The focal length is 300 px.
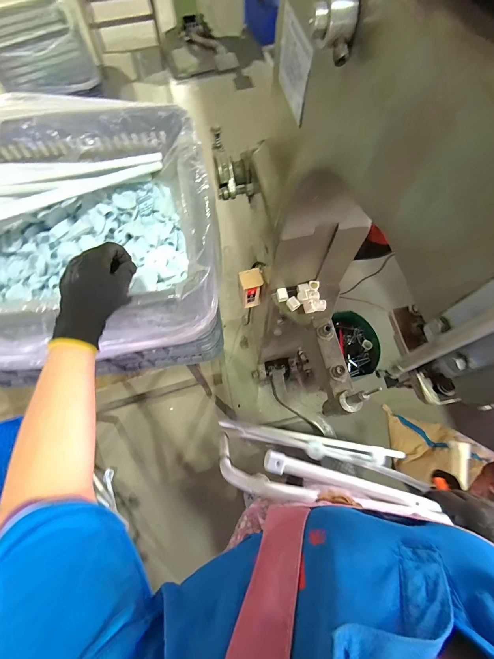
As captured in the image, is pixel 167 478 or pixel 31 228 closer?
pixel 31 228

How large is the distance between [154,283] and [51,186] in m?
0.32

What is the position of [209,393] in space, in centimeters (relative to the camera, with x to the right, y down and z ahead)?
(-17.8, 30.6, 141.3)

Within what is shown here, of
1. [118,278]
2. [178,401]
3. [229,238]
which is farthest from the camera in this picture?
[229,238]

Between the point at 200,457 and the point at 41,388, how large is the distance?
3.686 ft

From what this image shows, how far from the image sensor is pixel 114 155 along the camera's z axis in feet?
2.12

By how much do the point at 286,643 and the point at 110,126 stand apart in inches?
29.88

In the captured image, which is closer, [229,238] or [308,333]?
[308,333]

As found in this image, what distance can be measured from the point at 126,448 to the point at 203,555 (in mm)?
558

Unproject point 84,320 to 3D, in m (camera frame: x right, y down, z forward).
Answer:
(-0.202, -0.011, 0.367)

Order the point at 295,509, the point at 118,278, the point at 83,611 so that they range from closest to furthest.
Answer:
1. the point at 83,611
2. the point at 295,509
3. the point at 118,278

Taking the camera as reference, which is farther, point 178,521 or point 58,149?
point 178,521

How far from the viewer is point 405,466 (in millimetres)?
1197

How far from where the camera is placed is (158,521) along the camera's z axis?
1.24 m

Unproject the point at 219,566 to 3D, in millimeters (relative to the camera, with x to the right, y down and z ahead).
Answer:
(-23, 199, 249)

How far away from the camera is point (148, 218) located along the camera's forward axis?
672mm

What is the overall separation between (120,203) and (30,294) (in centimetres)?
26.7

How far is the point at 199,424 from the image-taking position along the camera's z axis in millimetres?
1375

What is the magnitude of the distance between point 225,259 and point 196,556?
1459mm

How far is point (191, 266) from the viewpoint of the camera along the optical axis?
0.45m

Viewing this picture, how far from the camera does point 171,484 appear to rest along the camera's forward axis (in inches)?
50.72

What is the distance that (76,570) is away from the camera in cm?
21.6

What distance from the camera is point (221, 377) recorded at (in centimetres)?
146.6
